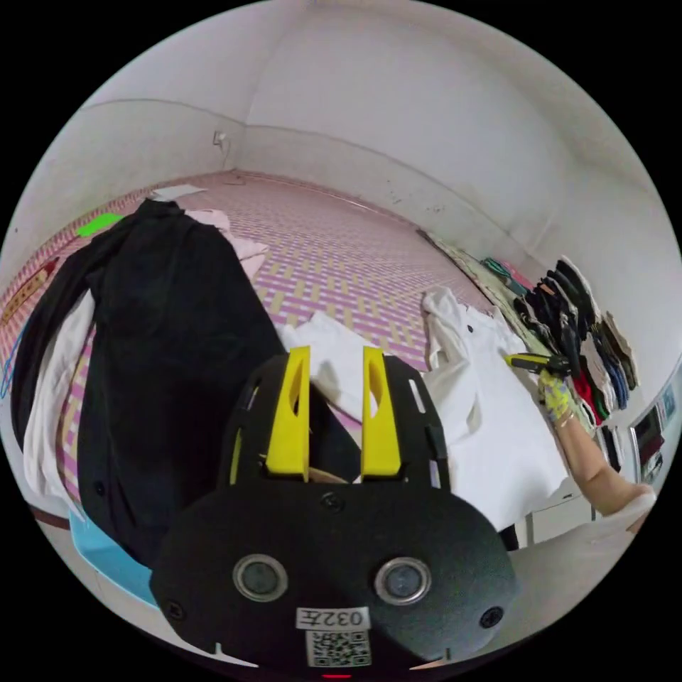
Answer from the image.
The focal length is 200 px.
**Give the 3D distance separating the spot at pixel (343,305) and the spot at pixel (366,195). I need it in millimetres.**
1859

**For this image, determine the depth of the spot at pixel (330,306). I need it in millimetres.**
383

**depth from camera for the spot at pixel (343,305)
I need it in millimetres.**
400

**how far away is the spot at pixel (366,195) from the camera in this shot
I need it in millimetres.**
1608

